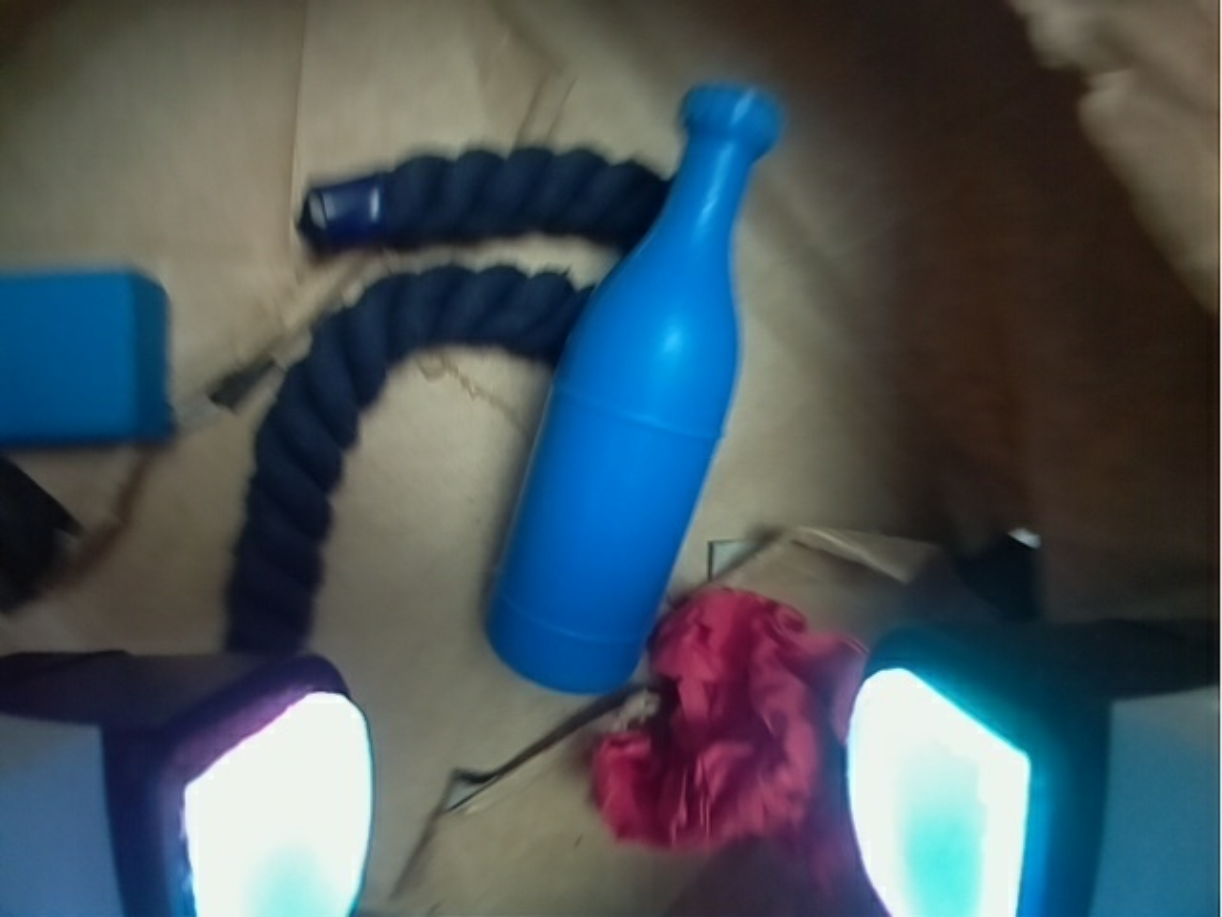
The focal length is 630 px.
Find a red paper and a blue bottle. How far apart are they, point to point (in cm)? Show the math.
Red paper: at (736, 723), depth: about 12.5 cm
Blue bottle: at (629, 430), depth: about 10.9 cm
Offset in the image plane: about 6.2 cm
Depth offset = 12.5 - 10.9 = 1.6 cm
Distance = sqrt(offset in the image plane^2 + depth offset^2) = sqrt(6.2^2 + 1.6^2) = 6.4 cm
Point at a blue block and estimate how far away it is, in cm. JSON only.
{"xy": [77, 354], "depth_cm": 10.3}
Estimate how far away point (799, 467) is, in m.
0.158
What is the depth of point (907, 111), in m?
0.128
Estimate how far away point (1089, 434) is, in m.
0.106
